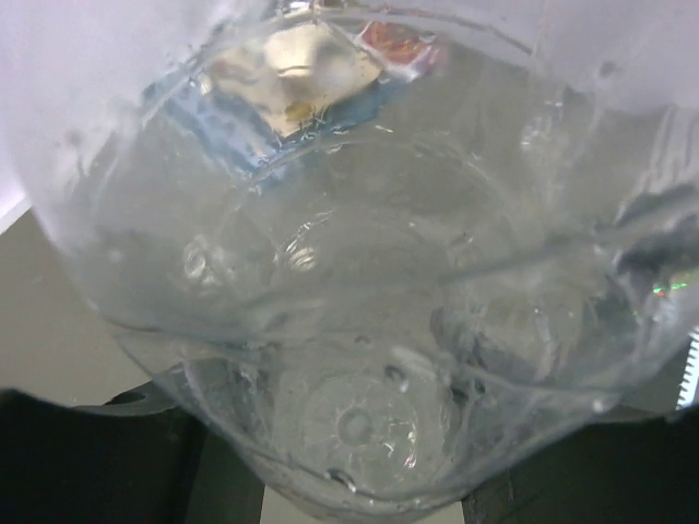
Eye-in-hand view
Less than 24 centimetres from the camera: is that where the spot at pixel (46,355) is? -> nope
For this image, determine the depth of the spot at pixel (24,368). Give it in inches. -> 19.0 inches
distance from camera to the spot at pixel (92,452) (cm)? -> 3.1 centimetres
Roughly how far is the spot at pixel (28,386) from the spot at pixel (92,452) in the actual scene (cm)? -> 57.7 centimetres
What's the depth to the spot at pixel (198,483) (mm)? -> 30 millimetres
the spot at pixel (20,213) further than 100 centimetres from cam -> nope
